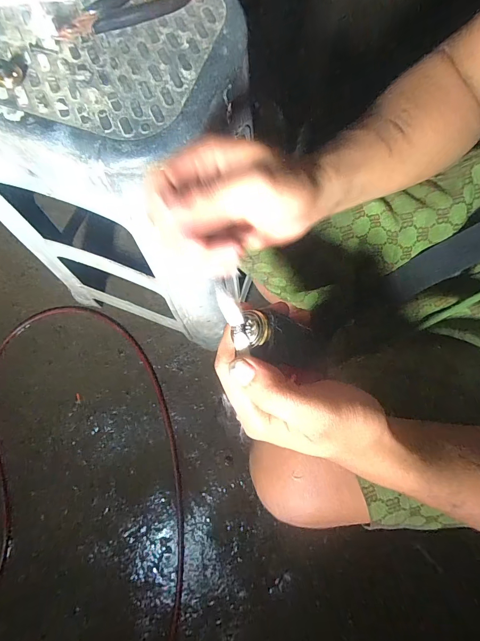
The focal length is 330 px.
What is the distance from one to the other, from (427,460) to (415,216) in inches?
8.40

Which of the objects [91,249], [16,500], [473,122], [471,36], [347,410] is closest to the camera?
[347,410]

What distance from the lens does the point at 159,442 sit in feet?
2.533

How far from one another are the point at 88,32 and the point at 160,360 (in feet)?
2.102

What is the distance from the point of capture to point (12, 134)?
27.6cm

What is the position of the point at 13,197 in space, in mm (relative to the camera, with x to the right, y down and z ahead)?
(-297, -161, 416)

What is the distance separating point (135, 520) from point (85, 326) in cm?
46.0

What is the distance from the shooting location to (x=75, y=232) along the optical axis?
0.483 m

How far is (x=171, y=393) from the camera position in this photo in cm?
80.0

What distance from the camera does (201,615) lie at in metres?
0.695

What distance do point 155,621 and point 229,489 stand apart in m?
0.279

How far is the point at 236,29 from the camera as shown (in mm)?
302

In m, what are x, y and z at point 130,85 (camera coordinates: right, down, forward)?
(-0.097, -0.207, 0.280)

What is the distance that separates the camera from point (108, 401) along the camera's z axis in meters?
0.788

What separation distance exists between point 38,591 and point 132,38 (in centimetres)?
99.5

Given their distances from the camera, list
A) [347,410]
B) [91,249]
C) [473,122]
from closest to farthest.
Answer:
[347,410], [473,122], [91,249]

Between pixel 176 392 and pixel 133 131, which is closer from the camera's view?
pixel 133 131

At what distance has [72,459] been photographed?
75.7 centimetres

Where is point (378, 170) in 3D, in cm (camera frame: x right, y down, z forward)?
(10.9, -11.9, 26.2)

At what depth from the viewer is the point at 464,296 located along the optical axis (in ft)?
0.987

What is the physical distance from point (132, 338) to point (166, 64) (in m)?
0.638

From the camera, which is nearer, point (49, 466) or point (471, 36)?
point (471, 36)

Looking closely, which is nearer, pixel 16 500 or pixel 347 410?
pixel 347 410
